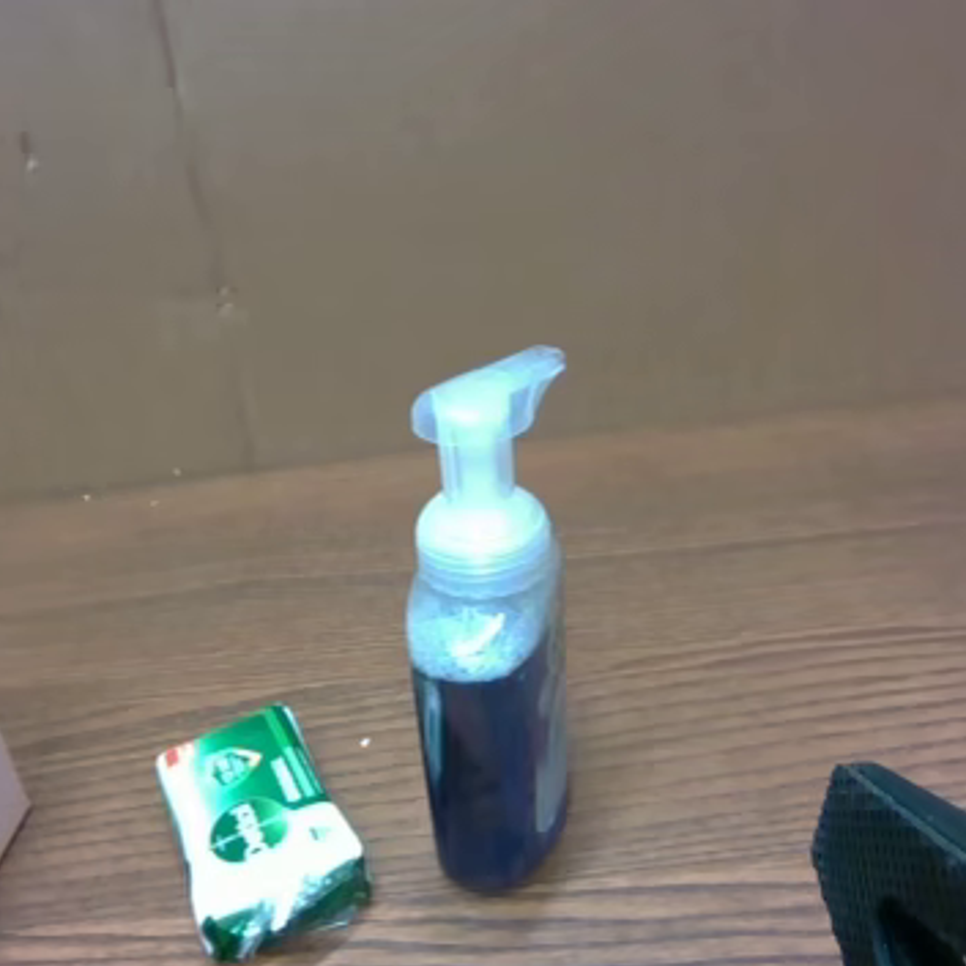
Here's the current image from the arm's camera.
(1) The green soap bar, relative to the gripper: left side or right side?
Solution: left
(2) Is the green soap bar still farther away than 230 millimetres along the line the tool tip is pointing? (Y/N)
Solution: N
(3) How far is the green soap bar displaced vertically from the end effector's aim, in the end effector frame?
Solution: 160 millimetres down
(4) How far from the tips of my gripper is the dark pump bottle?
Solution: 172 millimetres
